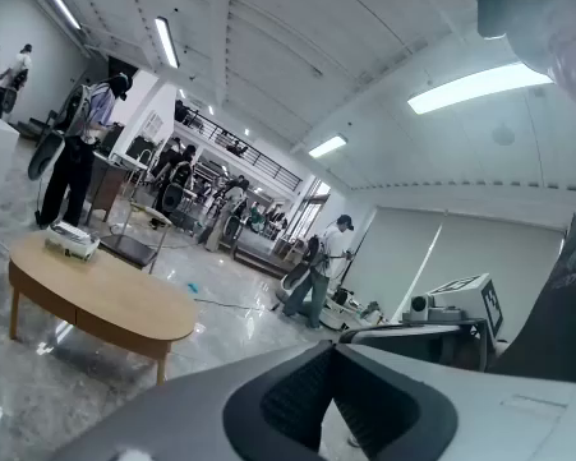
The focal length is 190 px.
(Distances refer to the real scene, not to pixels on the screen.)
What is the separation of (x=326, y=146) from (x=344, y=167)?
1392 mm

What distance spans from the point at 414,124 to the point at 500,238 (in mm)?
1867

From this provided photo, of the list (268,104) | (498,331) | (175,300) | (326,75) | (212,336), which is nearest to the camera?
(498,331)

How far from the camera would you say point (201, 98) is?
12.711ft

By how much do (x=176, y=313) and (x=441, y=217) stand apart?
11.580 feet

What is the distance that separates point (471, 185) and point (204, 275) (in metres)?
4.115

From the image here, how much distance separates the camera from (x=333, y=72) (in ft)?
6.335

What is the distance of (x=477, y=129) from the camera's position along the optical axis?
129.9 centimetres

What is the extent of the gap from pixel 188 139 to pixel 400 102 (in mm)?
9133

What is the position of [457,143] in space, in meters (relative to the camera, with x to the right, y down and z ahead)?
(1.925, -1.104, 1.643)

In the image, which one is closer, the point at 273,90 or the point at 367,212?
the point at 273,90

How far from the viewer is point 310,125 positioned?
3395 millimetres

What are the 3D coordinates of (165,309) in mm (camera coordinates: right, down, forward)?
(-619, 370, 860)

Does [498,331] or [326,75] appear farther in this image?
[326,75]

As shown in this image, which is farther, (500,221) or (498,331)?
(500,221)

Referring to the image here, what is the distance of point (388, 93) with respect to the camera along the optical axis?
1727 mm

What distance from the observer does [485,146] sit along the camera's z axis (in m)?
1.357

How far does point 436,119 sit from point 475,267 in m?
1.938

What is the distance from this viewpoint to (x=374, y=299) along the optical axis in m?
3.005

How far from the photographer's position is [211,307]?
1.946 metres

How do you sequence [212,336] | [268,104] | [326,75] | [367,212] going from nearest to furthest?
[212,336], [326,75], [268,104], [367,212]

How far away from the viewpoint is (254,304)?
8.279 ft

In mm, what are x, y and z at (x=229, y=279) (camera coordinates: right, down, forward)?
(-940, 747, 2999)
